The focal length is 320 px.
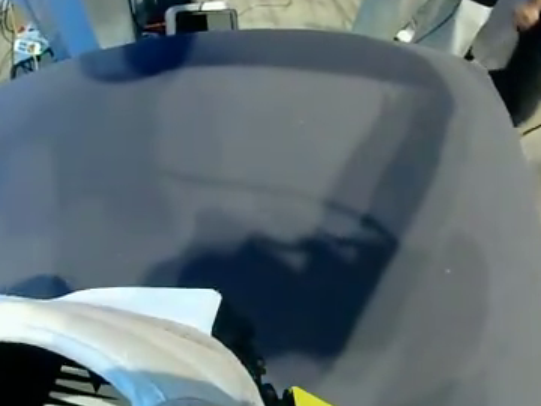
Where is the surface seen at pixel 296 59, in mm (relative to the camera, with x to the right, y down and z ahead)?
(34, -190, 386)

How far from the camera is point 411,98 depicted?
0.41 m

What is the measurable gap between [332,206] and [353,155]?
7.1 cm

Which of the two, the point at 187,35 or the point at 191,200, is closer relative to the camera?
the point at 191,200

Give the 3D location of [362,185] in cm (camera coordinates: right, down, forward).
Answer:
(10.4, -2.2, 35.0)

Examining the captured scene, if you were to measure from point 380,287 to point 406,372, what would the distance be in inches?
4.12

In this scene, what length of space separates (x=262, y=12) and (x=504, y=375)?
168.9 centimetres

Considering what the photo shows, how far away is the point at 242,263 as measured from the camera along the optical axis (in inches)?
11.79

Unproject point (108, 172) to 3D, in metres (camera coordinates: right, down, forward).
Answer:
(-0.166, -0.038, 0.301)

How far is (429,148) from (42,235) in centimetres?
47.6

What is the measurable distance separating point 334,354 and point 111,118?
0.35 metres

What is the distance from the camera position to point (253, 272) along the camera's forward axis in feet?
0.98

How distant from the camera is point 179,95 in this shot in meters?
0.34

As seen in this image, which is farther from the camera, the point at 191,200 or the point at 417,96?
the point at 417,96

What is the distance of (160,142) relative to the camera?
32.0cm

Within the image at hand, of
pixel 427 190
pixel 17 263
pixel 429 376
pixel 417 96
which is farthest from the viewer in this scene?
pixel 417 96

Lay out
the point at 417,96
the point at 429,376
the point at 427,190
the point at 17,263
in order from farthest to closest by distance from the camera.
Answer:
the point at 417,96 → the point at 427,190 → the point at 429,376 → the point at 17,263

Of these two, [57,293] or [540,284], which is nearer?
[57,293]

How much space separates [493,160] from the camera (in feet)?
1.38

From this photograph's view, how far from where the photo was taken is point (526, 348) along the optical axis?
34.3 centimetres

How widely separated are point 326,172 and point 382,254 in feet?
0.36

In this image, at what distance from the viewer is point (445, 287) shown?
33.7 centimetres

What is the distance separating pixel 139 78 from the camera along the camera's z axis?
33.8 centimetres
